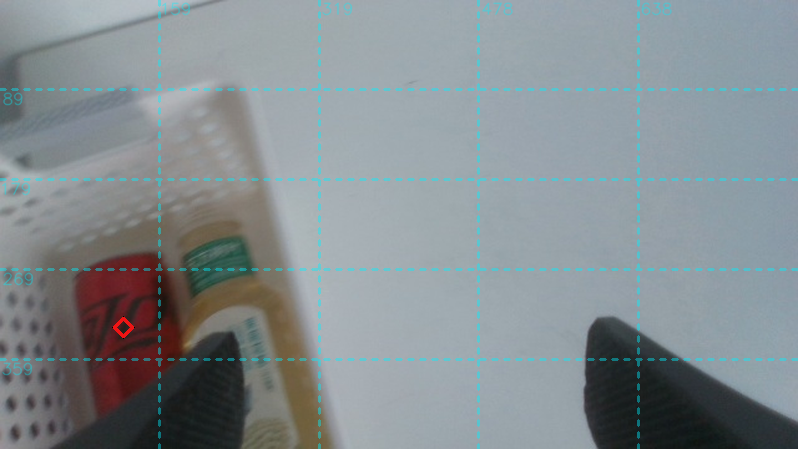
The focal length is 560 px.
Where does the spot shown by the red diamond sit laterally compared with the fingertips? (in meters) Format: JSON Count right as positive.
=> {"right_m": -0.163}
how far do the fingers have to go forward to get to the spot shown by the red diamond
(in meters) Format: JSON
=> {"value_m": 0.185}
